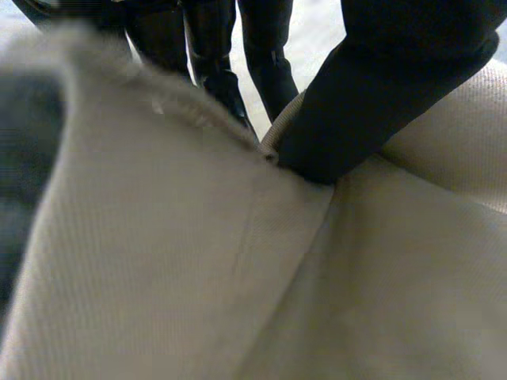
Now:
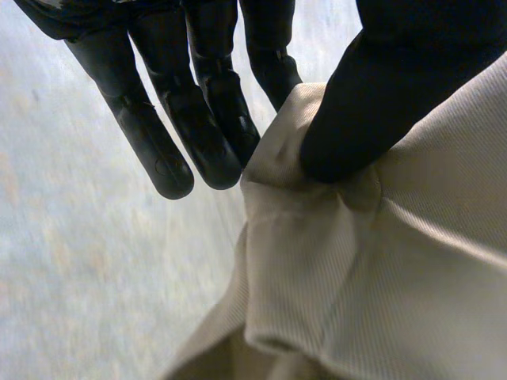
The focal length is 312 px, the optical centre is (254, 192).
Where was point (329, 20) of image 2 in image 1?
out of view
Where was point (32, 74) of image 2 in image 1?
out of view
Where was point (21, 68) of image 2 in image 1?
out of view
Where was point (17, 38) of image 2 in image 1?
out of view
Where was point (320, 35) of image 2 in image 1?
out of view
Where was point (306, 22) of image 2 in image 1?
out of view
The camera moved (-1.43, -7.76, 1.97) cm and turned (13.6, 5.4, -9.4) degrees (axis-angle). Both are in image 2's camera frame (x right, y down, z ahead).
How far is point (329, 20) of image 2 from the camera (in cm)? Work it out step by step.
Match in image 1: out of view, so can't triangulate
Depth by eye ≈ 87.7 cm
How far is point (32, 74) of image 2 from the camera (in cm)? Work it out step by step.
Match in image 1: out of view, so can't triangulate
Depth by eye ≈ 59.1 cm
